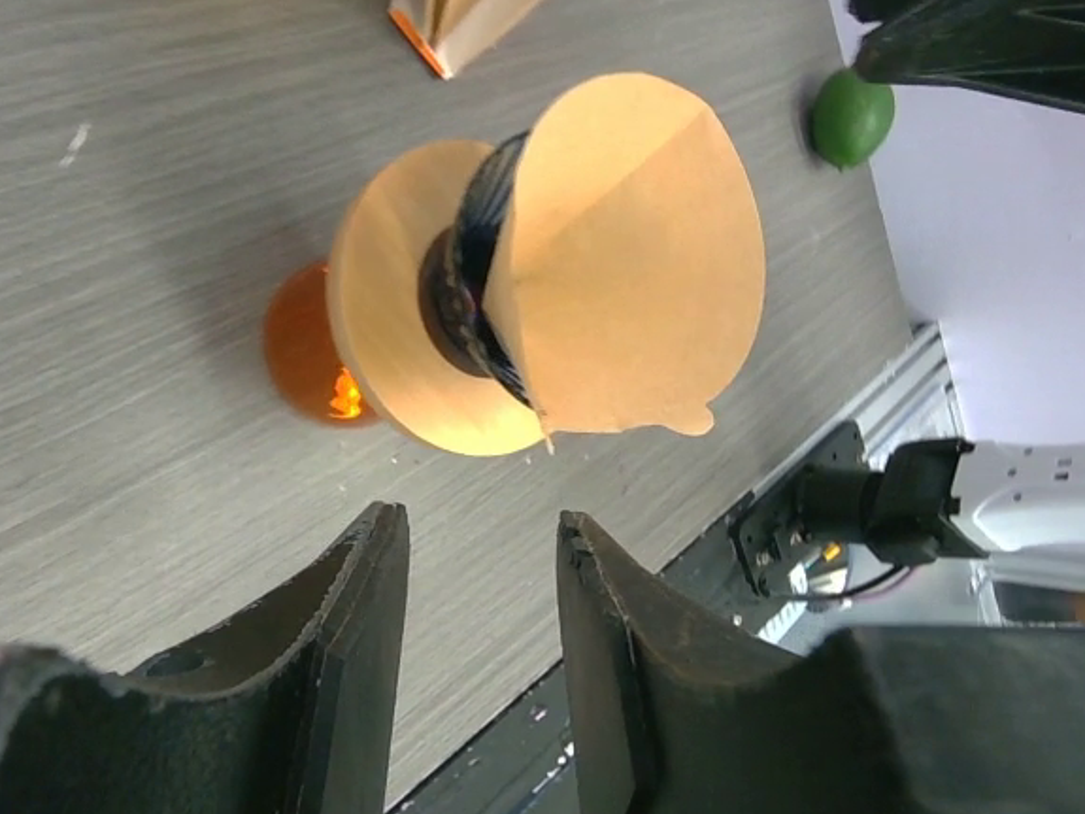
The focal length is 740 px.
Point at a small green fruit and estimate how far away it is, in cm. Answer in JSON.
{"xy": [853, 118], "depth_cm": 62.4}
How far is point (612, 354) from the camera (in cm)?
23.8
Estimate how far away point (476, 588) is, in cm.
45.0
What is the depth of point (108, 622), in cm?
33.3
